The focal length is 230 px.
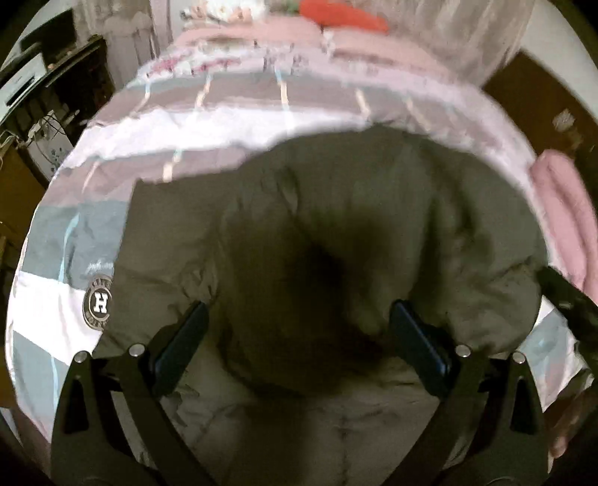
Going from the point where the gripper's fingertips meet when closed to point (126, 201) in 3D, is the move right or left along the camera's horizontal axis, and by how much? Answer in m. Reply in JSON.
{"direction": "left", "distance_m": 0.291}

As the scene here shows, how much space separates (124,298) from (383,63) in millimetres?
1255

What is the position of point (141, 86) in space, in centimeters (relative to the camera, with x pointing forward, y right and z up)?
(51.5, -53.5, 51.8)

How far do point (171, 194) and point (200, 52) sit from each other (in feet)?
2.875

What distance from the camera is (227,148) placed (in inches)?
15.23

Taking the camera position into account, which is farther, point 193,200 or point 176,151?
point 176,151

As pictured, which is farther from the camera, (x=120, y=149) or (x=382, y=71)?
(x=382, y=71)

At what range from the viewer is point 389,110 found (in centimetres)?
54.7

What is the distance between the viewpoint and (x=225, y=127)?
420 mm

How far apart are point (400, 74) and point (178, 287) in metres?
1.158

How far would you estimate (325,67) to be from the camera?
65.9cm

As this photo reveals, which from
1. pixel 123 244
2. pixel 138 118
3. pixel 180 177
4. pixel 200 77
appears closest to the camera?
pixel 123 244

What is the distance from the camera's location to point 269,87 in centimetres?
52.5

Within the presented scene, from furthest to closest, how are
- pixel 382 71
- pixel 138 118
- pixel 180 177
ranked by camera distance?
1. pixel 382 71
2. pixel 138 118
3. pixel 180 177

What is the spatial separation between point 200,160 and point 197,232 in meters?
0.165

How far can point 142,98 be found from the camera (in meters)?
0.474

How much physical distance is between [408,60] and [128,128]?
1262mm

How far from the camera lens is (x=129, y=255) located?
246 millimetres

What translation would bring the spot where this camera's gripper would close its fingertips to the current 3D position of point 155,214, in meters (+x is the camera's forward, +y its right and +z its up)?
(0.149, -0.201, 0.069)

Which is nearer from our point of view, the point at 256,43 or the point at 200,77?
the point at 200,77

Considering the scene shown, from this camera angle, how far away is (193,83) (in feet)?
1.698

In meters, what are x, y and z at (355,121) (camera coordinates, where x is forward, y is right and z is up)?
(0.486, 0.137, 0.280)

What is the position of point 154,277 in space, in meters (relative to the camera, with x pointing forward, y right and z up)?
(0.242, -0.177, -0.048)

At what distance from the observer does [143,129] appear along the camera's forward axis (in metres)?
0.403

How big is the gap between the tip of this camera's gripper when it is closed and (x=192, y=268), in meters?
0.173

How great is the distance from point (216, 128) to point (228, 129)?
1.12 inches
